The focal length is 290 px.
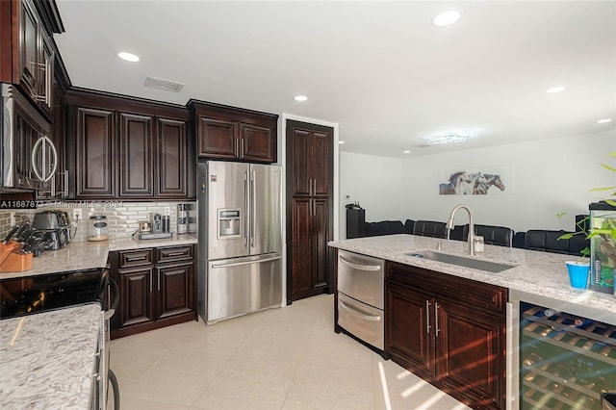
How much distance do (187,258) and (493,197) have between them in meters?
6.27

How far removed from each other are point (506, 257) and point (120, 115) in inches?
151

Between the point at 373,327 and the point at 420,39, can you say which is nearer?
the point at 420,39

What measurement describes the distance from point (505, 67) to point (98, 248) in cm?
390

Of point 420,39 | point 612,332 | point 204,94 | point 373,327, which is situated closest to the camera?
point 612,332

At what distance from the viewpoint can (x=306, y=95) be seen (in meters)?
3.11

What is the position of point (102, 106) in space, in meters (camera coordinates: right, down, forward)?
(-2.11, -1.01, 3.02)

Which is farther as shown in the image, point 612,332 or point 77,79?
point 77,79

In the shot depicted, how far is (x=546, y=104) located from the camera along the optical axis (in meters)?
3.46

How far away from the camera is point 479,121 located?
427 centimetres

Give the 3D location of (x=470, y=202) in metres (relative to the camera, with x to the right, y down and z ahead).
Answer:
(3.77, -0.06, 6.83)

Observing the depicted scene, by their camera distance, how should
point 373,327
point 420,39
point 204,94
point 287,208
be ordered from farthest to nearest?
point 287,208
point 204,94
point 373,327
point 420,39

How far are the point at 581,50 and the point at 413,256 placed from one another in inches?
78.0

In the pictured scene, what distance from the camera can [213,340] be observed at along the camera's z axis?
288 centimetres

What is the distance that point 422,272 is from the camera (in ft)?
7.14

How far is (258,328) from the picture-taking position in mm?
3135

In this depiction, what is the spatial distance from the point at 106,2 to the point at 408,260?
8.26ft

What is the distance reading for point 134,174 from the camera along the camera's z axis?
321cm

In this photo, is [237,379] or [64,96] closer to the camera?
[237,379]

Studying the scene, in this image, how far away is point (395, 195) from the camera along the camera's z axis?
8.19m

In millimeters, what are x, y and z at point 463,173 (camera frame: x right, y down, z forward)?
(3656, -736, 6906)

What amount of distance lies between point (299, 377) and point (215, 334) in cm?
114

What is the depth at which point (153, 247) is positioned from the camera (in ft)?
10.0
